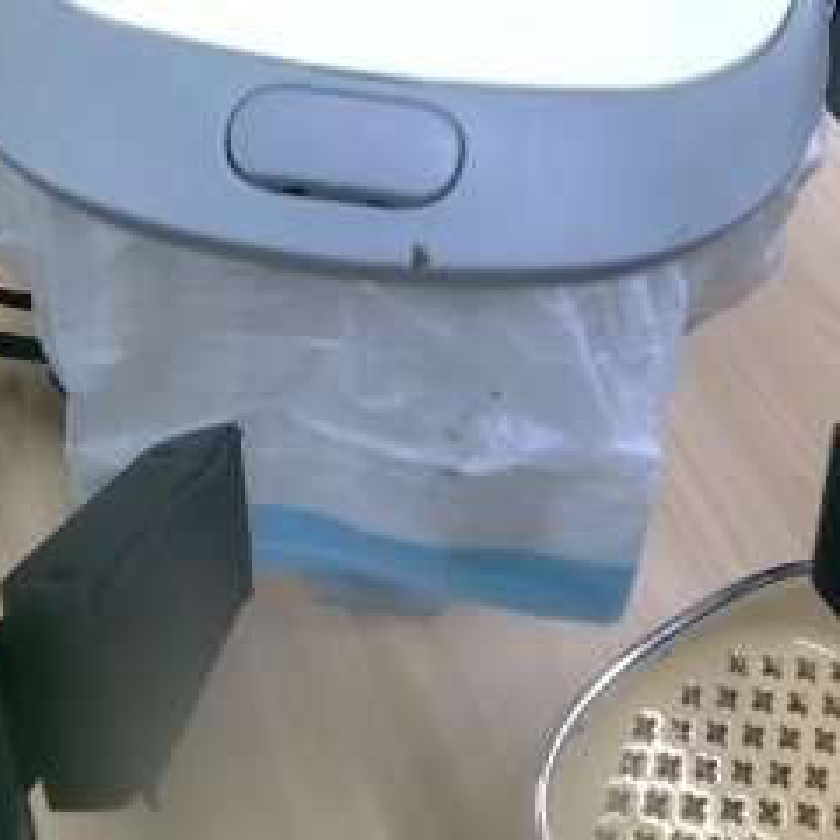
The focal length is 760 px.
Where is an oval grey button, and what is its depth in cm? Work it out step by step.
Location: (323, 145)
Endpoints: (228, 129), (460, 164)
Apparent size = sqrt((460 - 228)^2 + (164 - 129)^2) = 235 px
Actual size: about 4.2 cm
Distance from the camera = focal length * actual size / apparent size = 760 * 4.2 / 235 = 13.6 cm
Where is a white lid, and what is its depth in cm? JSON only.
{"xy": [488, 43], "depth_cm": 14.3}
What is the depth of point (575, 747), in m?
0.211
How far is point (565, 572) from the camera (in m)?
0.167
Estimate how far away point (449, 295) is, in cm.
14.2
